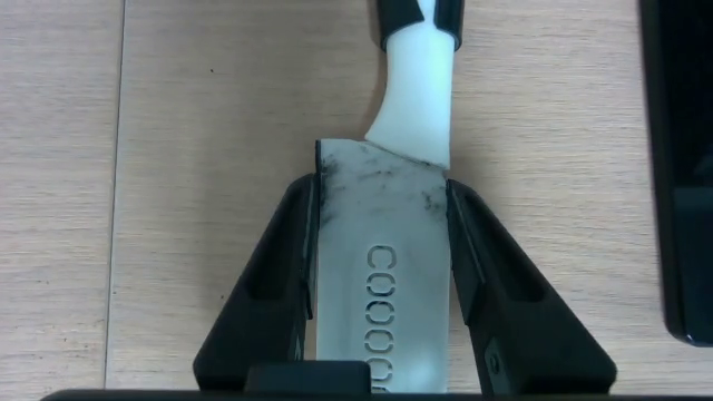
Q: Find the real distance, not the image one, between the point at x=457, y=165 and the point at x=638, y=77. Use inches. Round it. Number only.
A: 3
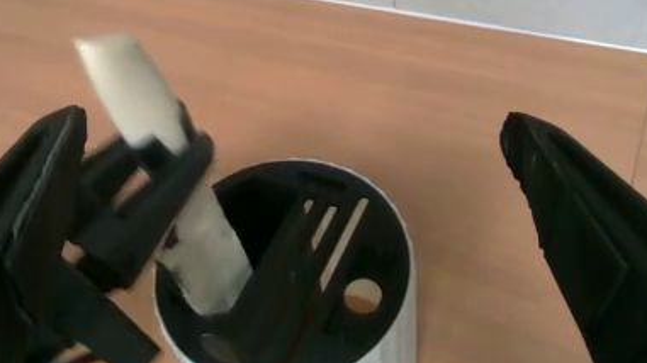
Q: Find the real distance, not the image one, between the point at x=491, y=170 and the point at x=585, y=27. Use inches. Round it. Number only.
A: 8
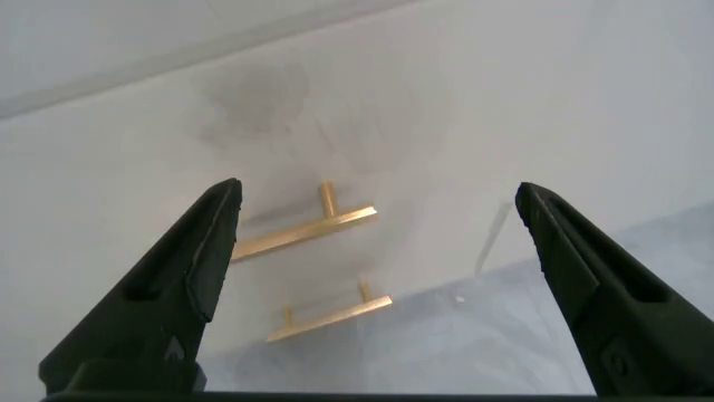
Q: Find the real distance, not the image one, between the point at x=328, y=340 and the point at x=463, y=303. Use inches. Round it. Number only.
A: 9
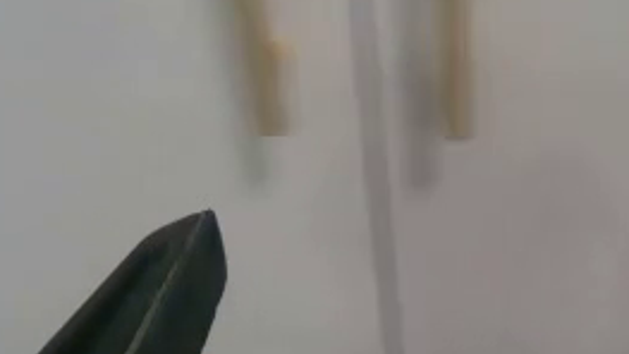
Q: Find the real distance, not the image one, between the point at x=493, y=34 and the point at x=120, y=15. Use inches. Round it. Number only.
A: 6
